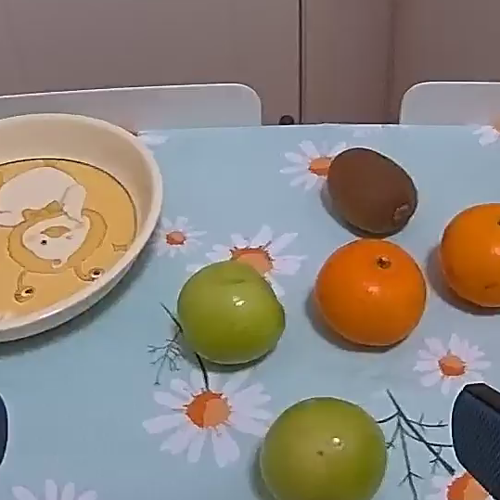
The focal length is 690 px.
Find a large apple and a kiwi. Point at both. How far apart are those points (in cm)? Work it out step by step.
Large apple: at (228, 313), depth: about 32.6 cm
Kiwi: at (373, 195), depth: about 40.2 cm
Offset across the image: about 10.4 cm
Depth offset = 40.2 - 32.6 = 7.6 cm
Total distance = sqrt(offset across the image^2 + depth offset^2) = sqrt(10.4^2 + 7.6^2) = 12.9 cm
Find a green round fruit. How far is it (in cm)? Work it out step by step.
Location: (321, 459)
Edge pixels: (260, 458), (386, 458)
Span in the image = 386 - 260 = 126 px
True span: about 5.2 cm
Distance from the camera = focal length * true span / span in the image = 690 * 5.2 / 126 = 28.5 cm
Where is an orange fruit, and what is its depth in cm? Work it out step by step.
Location: (492, 253)
Edge pixels: (491, 204), (491, 307)
Span in the image = 307 - 204 = 103 px
True span: about 5.6 cm
Distance from the camera = focal length * true span / span in the image = 690 * 5.6 / 103 = 37.5 cm
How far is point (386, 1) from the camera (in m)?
1.322
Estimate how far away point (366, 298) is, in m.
0.333
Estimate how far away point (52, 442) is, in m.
0.323
